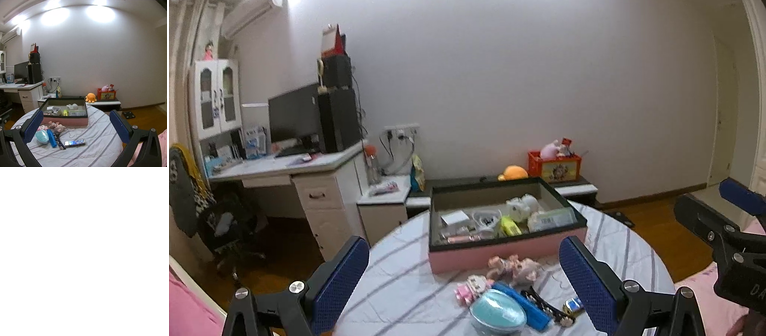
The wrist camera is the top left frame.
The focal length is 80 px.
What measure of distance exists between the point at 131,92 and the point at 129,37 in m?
1.249

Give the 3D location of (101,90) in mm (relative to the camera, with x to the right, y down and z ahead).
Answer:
(347, 127, 1528)

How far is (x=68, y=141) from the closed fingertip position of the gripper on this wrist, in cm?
23.2

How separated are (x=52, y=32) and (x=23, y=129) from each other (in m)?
1.811

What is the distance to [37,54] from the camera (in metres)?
1.263

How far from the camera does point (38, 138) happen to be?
0.700 ft

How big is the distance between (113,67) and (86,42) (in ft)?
2.368

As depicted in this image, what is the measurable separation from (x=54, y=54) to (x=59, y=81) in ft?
1.841

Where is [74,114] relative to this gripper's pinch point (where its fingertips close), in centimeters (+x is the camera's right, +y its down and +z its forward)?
(-3.1, 11.4, 25.2)

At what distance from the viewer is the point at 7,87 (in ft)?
3.337

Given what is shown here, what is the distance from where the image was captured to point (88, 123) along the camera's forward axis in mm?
372

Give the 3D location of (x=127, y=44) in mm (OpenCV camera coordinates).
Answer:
(978, -842, 1388)

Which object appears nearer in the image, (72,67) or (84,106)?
(84,106)

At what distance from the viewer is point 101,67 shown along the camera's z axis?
58.75 inches

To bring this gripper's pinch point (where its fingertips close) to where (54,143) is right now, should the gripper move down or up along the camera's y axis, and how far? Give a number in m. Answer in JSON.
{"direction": "down", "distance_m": 0.182}

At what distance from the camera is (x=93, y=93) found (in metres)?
1.591

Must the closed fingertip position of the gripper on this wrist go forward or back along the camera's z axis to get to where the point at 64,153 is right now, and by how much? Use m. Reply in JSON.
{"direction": "forward", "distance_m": 0.065}

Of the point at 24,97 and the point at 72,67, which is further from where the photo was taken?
the point at 72,67

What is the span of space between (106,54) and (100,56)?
0.498 feet

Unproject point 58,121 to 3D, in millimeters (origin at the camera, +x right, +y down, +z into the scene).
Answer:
(-121, 185, 345)

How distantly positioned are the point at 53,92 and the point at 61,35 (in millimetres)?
1232

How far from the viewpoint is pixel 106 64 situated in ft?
4.861

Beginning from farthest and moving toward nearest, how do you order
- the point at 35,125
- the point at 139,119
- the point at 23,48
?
the point at 23,48
the point at 139,119
the point at 35,125

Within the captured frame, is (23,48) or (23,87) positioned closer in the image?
(23,87)

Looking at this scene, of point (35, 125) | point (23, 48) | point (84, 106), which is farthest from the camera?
point (23, 48)

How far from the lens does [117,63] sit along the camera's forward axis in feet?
4.839

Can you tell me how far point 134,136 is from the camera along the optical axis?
1.92 inches
